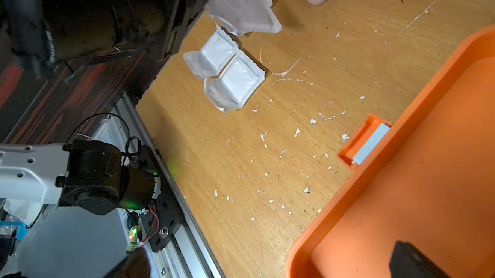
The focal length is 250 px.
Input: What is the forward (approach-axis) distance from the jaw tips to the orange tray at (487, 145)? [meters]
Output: 0.073 m from the fingertips.
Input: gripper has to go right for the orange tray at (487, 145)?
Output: yes
